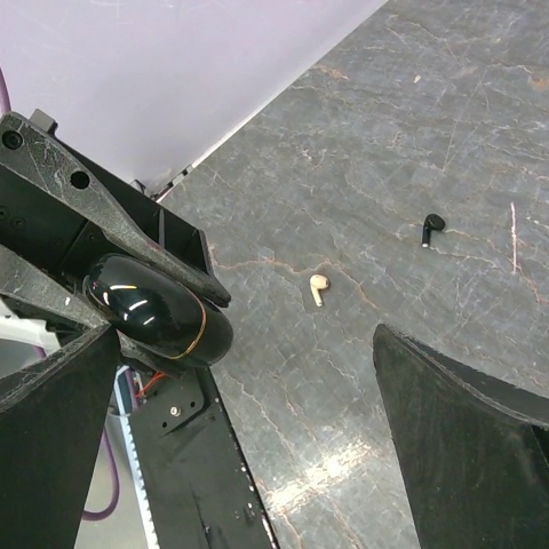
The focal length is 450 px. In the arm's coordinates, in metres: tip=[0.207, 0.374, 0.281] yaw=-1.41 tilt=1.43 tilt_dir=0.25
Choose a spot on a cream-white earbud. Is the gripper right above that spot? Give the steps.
Cream-white earbud: at (318, 283)
Spot straight below the gripper: (417, 452)
Offset right in the image ≈ -0.064 m
Offset up in the image ≈ 0.165 m
Image right, in the arm's axes = (cos(yaw), sin(yaw)) = (cos(-1.41), sin(-1.41)) = (0.160, -0.987)
Image up, in the arm's axes = (-sin(yaw), cos(yaw)) = (0.987, 0.160)
Move = offset right · image right + offset up · image up = -0.064 · (0.160, -0.987) + 0.165 · (0.987, 0.160) = (0.153, 0.090) m
Goal = tip + move = (0.207, 0.374) + (0.153, 0.090) = (0.360, 0.464) m
Distance to move = √(0.153² + 0.090²) = 0.178 m
Lined up (within 0.02 m)? 0.178 ≥ 0.02, so no
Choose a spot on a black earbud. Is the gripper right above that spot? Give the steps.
Black earbud: at (432, 223)
Spot straight below the gripper: (417, 452)
Offset right in the image ≈ 0.053 m
Offset up in the image ≈ 0.195 m
Image right, in the arm's axes = (cos(yaw), sin(yaw)) = (cos(-1.41), sin(-1.41)) = (0.160, -0.987)
Image up, in the arm's axes = (-sin(yaw), cos(yaw)) = (0.987, 0.160)
Move = offset right · image right + offset up · image up = 0.053 · (0.160, -0.987) + 0.195 · (0.987, 0.160) = (0.201, -0.021) m
Goal = tip + move = (0.207, 0.374) + (0.201, -0.021) = (0.408, 0.353) m
Distance to move = √(0.201² + (-0.021)²) = 0.202 m
Lined up (within 0.02 m)? 0.202 ≥ 0.02, so no
